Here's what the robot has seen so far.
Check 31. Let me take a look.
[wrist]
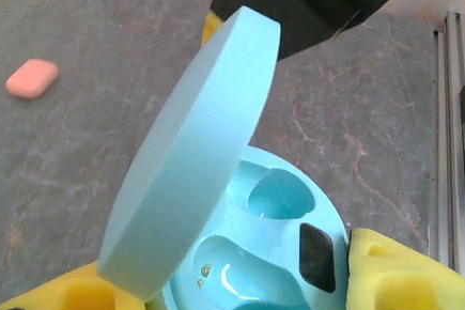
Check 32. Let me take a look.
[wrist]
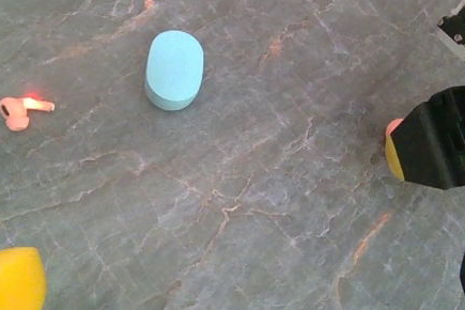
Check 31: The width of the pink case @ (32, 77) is 2.4 inches.
